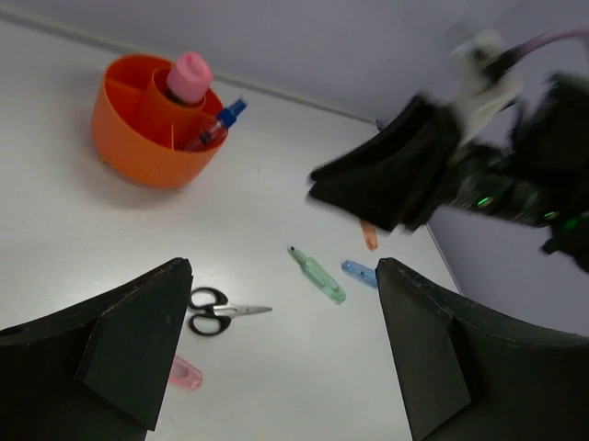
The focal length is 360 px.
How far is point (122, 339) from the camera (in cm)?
9.2
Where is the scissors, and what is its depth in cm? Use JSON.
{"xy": [217, 311], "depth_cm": 42.5}
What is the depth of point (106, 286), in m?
0.366
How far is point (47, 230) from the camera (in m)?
0.357
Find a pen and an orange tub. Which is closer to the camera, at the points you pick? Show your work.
Pen: at (311, 268), depth ≈ 54.3 cm
Orange tub: at (145, 151), depth ≈ 38.2 cm
Comparison: 38.2 < 54.3
Closer: orange tub
